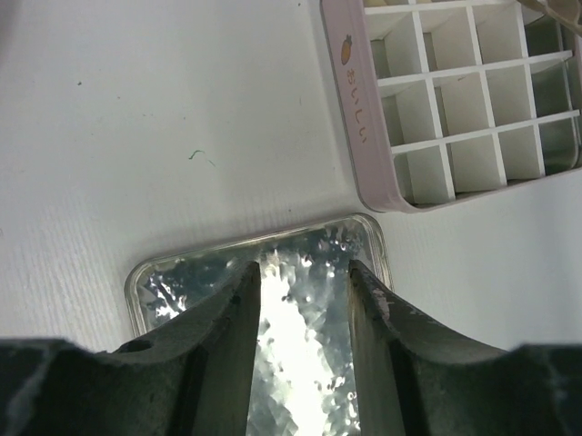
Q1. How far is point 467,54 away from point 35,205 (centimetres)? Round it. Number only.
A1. 31

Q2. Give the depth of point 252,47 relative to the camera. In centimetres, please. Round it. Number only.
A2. 28

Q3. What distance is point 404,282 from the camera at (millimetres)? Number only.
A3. 320

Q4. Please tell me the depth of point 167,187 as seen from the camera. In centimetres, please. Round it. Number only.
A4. 27

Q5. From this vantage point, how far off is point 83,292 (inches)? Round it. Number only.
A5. 10

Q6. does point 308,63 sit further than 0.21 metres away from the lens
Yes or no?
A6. Yes

